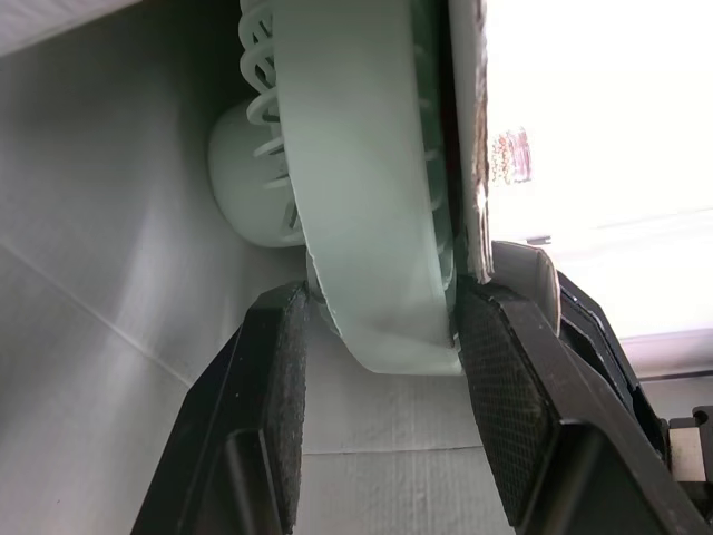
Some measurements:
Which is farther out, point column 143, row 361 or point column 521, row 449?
Point column 143, row 361
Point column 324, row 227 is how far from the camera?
7.3 centimetres
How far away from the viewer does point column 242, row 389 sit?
6.7 centimetres
